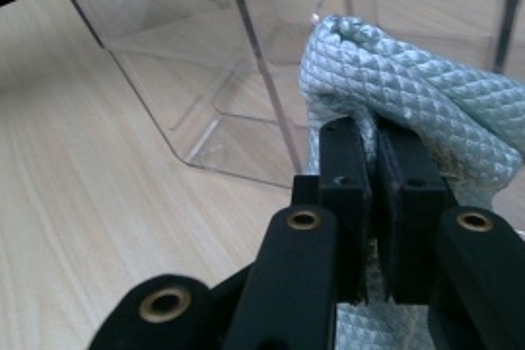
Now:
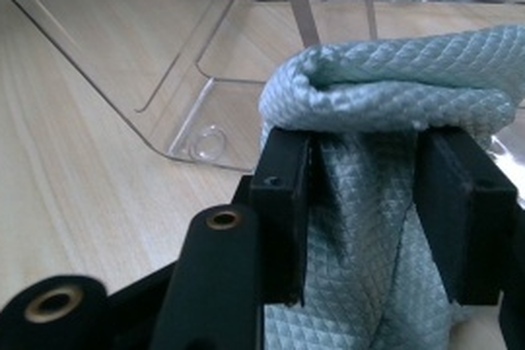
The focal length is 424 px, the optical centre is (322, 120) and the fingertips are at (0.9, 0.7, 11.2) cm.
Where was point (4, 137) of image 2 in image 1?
[18, 200]
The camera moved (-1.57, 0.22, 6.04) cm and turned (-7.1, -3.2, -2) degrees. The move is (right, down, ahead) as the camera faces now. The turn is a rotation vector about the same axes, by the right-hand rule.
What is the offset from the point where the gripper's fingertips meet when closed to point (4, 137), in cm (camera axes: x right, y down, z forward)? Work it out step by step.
In image 1: (18, 200)
Lens distortion: small
Corrected for the turn = (18, 200) rotated by (7.1, 3.2, 2) degrees = (55, 135)
Shift in x = 55 - 4 = 51 px
Pixels from centre = 55 - 322 = -267 px
Depth = (focal length × move right - pixels from centre × move ahead) / shift = (424 × (-1.57) - (-267) × 6.04) / 51 = (-665.68 - (-1612.68)) / 51 = 947 / 51 = 18.6 cm
Right of the camera = (x - centre x) × depth / focal length = (4 - 322) × 18.6 / 424 = -14.0 cm
Down from the camera = (y - centre y) × depth / focal length = (137 - 120) × 18.6 / 424 = 0.7 cm
Offset = (right, down, depth) - fingertips = (-14.0, 0.7, 18.6) - (0.9, 0.7, 11.2) = (-14.9, 0.0, 7.4) cm
Would closing now pinch that exact spot? no
